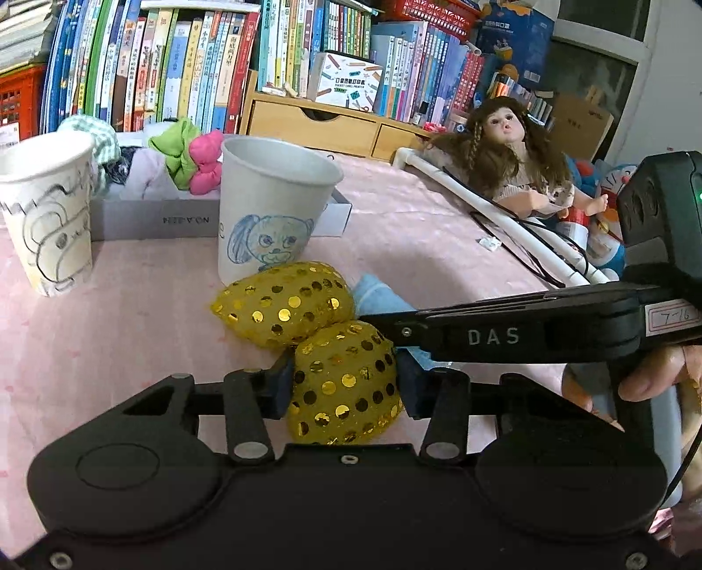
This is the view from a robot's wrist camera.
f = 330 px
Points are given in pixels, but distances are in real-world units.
direct distance the spot at [415, 407]–the spot at [211, 43] - 569 millimeters.
the spot at [140, 156] depth estimate - 221 millimeters.
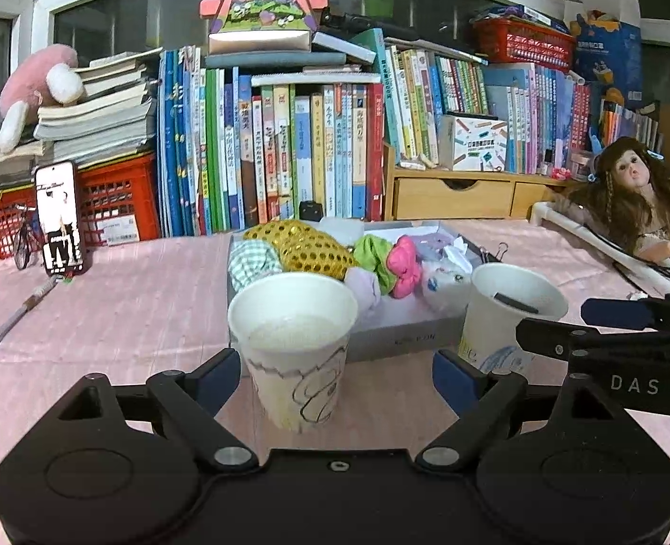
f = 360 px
direct distance the spot at [569, 267]–the spot at [99, 342] - 598 millimeters.
the spot at [62, 226] depth estimate - 387 millimeters.
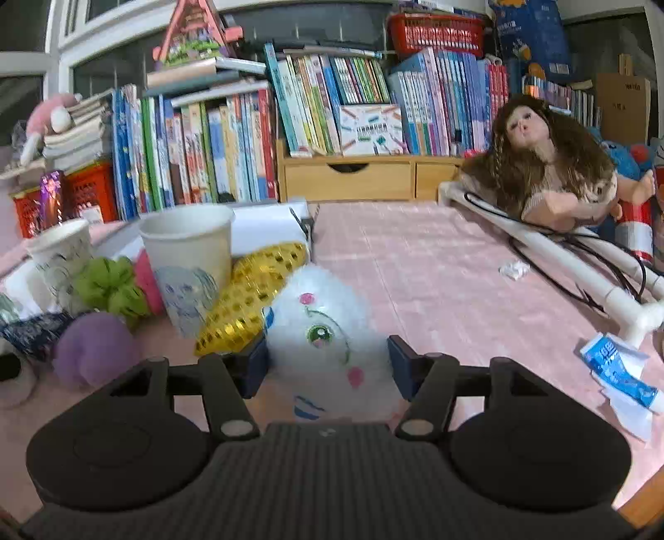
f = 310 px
direct distance the spot at [108, 63]–the spot at [303, 112] - 721 millimeters.
the spot at [493, 320] depth estimate - 224 millimeters.
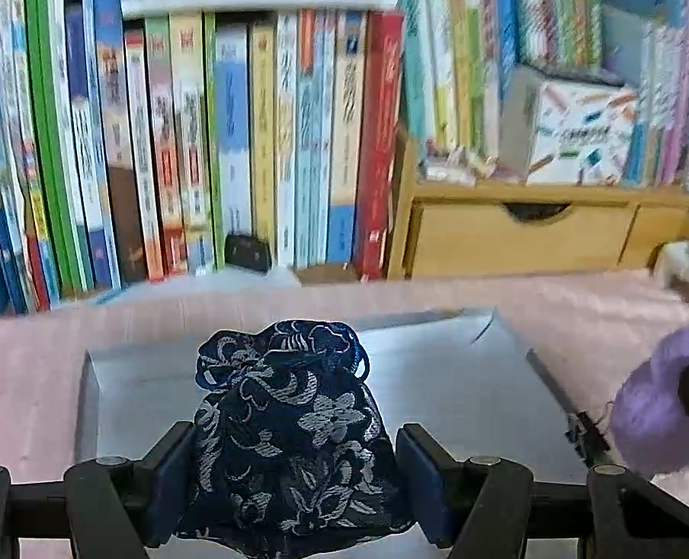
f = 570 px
direct distance the spot at [386, 284]–the spot at [358, 140] - 124 millimeters.
the spot at [556, 77] depth estimate - 443 millimeters.
